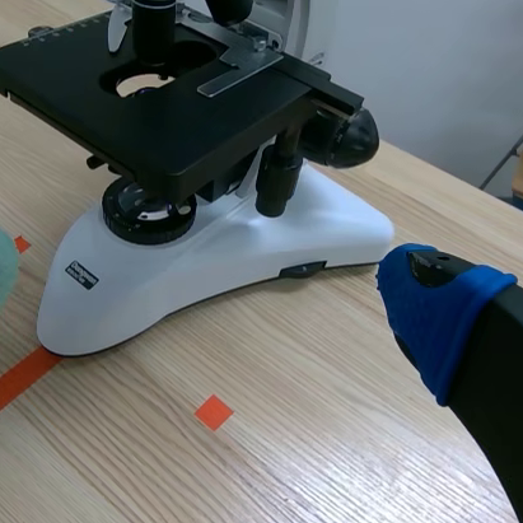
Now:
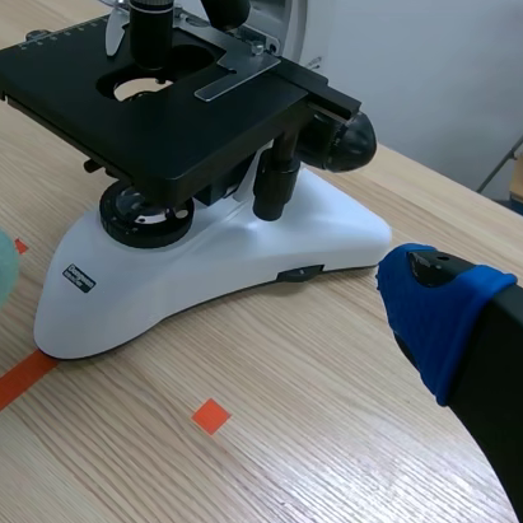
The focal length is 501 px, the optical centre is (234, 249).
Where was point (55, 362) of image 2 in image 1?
[58, 358]
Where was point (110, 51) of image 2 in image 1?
[112, 47]
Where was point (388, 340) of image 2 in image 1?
[390, 337]
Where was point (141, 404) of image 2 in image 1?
[144, 400]
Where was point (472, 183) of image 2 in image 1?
[475, 180]
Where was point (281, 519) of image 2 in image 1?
[285, 515]
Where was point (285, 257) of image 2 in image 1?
[288, 254]
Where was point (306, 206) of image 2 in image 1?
[308, 203]
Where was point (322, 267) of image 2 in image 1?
[324, 264]
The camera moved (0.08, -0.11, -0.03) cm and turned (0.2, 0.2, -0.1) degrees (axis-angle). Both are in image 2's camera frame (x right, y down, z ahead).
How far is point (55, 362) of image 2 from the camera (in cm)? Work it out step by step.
Same point in image 1: (58, 358)
Lens distortion: small
With the camera's turn undone = (58, 358) rotated by (-0.2, -0.2, 0.1) degrees = (56, 360)
Parallax in y = 360 - 362 = -2 px, too small to triangulate
Depth ≈ 34.9 cm
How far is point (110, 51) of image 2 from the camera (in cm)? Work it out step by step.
Same point in image 1: (112, 47)
Lens distortion: small
With the camera's turn undone = (112, 47) rotated by (-0.2, -0.2, 0.1) degrees = (111, 49)
Parallax in y = 49 - 51 = -2 px, too small to triangulate
Depth ≈ 27.8 cm
